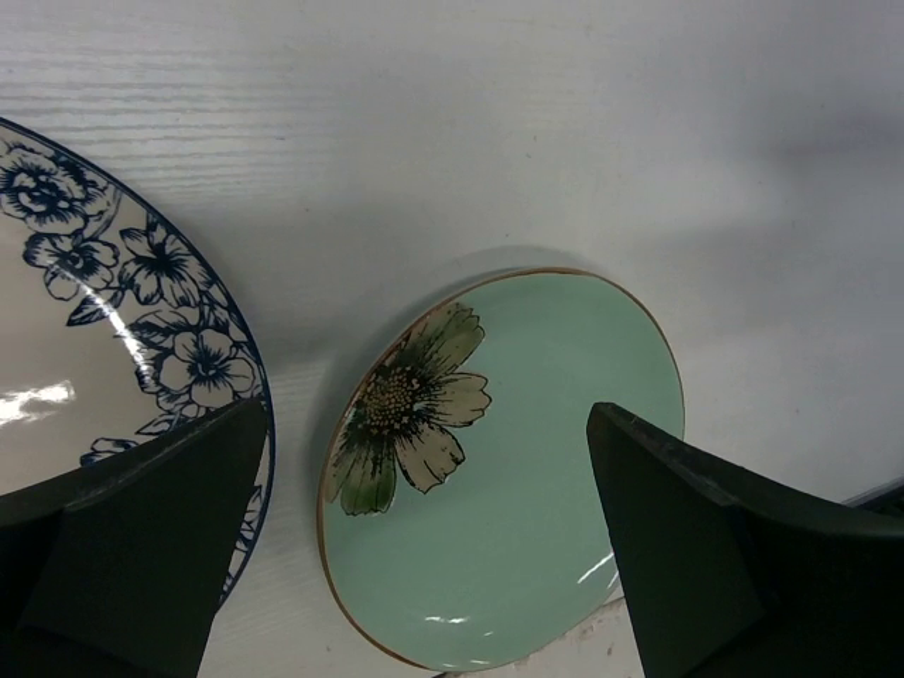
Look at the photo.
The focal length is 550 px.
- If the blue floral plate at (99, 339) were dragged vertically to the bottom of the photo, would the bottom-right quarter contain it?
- No
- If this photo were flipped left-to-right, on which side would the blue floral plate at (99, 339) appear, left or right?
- Right
